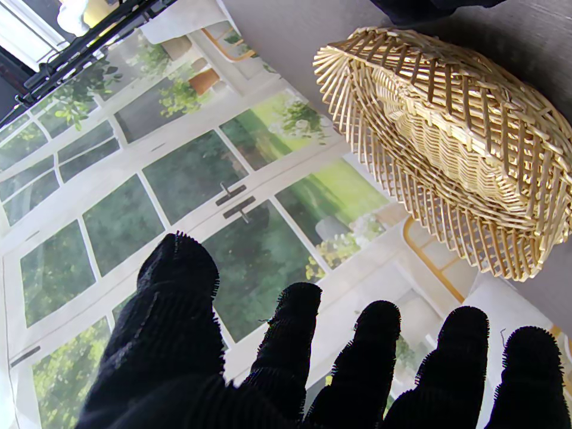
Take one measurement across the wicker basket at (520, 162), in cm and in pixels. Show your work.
Actual size ≈ 23.7 cm
Edge pixels: (345, 41), (568, 235)
Apparent size = √((568 − 345)² + (235 − 41)²) = 296 px
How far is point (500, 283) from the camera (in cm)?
50.8
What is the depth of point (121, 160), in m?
0.83
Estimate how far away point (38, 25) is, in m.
2.17
